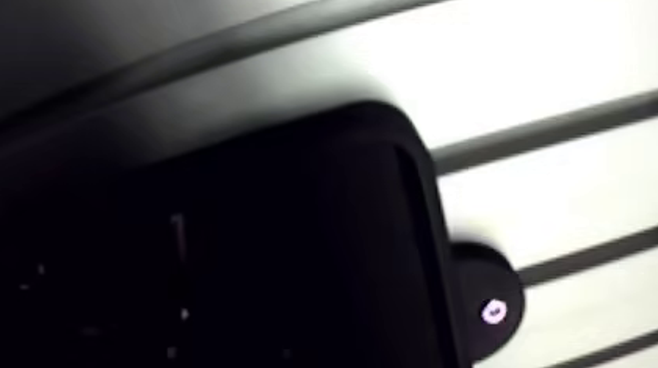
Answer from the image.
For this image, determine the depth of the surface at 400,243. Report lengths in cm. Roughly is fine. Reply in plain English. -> The estimated depth of the surface at 400,243 from the camera is 18 cm.
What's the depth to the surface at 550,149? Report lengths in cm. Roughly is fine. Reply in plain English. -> From the lens, the surface at 550,149 is about 17 cm away.
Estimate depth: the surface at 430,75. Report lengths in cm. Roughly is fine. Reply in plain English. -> The camera is separated from the surface at 430,75 by 16 cm.
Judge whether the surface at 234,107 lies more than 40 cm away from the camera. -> no
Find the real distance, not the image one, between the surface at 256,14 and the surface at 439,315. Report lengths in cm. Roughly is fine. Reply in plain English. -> Taking depth into account, the surface at 256,14 and the surface at 439,315 are 11 cm apart.
